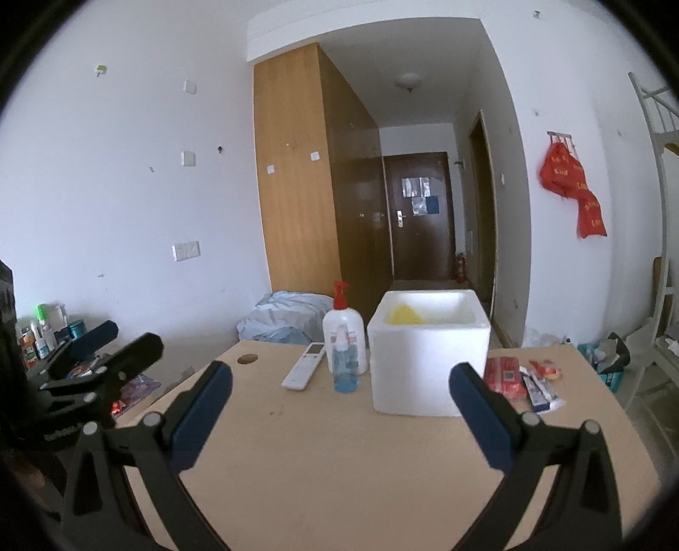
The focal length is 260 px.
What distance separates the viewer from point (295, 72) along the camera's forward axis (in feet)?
4.78

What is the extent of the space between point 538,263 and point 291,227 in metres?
1.68

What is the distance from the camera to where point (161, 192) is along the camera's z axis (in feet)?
3.39

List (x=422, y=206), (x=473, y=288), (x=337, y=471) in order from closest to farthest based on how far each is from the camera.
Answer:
(x=337, y=471) < (x=473, y=288) < (x=422, y=206)

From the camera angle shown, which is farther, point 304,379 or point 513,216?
point 513,216

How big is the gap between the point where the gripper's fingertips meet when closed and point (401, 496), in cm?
25.2

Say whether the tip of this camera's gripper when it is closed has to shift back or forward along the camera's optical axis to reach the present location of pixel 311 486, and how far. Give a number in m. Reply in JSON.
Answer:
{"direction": "forward", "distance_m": 0.136}

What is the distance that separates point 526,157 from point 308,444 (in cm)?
171.6

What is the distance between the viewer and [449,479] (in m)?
0.24

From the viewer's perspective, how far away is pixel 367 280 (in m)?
2.52

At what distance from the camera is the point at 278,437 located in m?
0.36

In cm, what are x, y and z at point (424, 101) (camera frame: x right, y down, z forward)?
(105.6, -235.4, 252.3)

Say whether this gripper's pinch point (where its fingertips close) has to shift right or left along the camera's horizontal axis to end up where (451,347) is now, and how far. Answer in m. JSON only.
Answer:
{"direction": "right", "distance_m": 0.149}

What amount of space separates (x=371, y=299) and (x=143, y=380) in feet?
7.65

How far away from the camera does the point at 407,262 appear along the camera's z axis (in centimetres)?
407.2

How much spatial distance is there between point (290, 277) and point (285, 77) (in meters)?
1.61

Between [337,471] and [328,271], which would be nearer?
[337,471]

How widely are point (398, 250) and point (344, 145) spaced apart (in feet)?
7.87

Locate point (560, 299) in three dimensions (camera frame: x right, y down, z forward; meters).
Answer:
(1.426, 0.075, 1.236)

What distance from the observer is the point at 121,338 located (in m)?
0.84

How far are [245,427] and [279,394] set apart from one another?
11.0 cm

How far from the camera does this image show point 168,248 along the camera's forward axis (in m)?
1.11

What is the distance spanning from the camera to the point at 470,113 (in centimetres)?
206.3

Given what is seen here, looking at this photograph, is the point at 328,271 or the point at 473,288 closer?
the point at 328,271

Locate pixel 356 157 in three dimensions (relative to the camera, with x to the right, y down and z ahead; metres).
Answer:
(0.158, -1.245, 2.264)

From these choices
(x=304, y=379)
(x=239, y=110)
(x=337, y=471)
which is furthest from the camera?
(x=239, y=110)

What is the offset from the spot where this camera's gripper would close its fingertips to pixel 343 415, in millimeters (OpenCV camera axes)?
(5, 180, 278)
